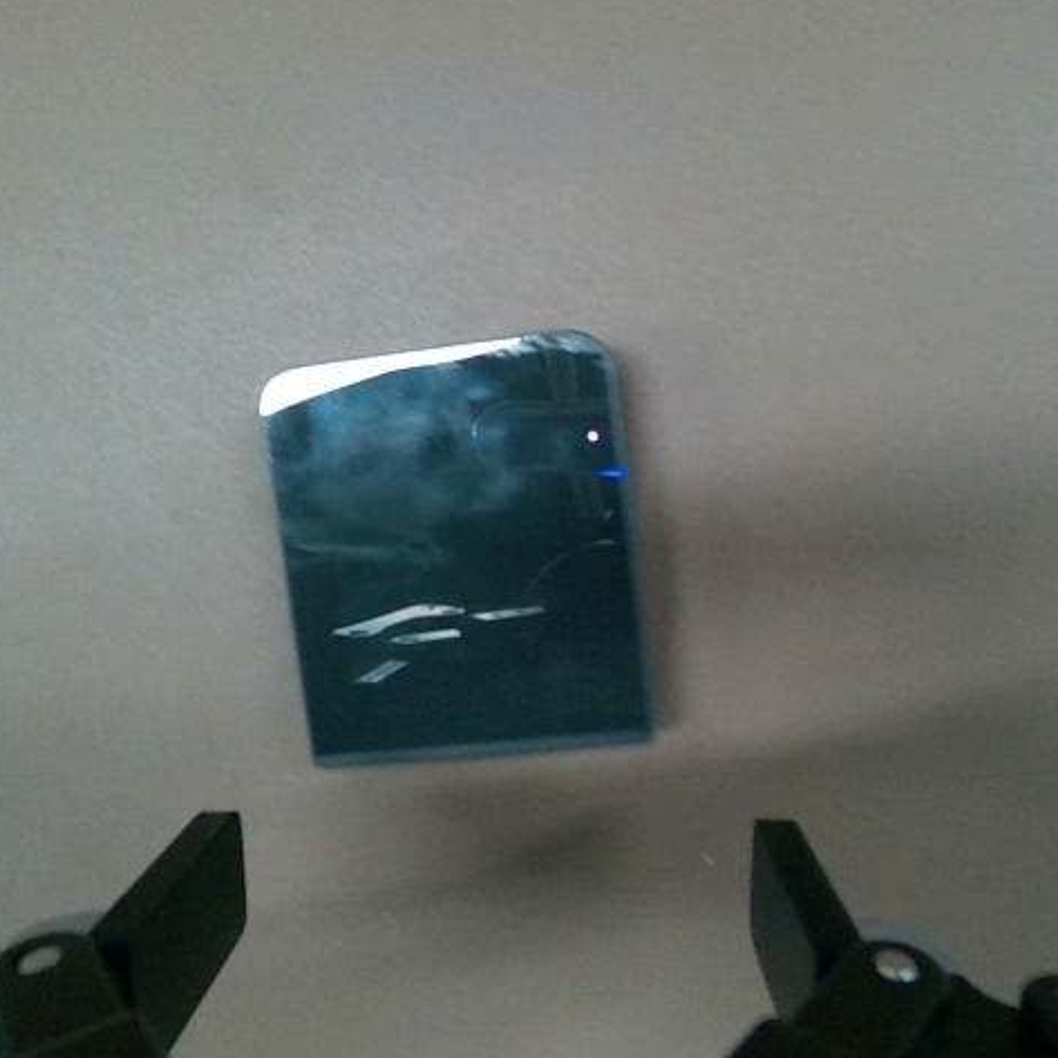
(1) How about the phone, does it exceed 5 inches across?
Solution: no
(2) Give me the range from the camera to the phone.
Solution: It's about 7.3 inches away.
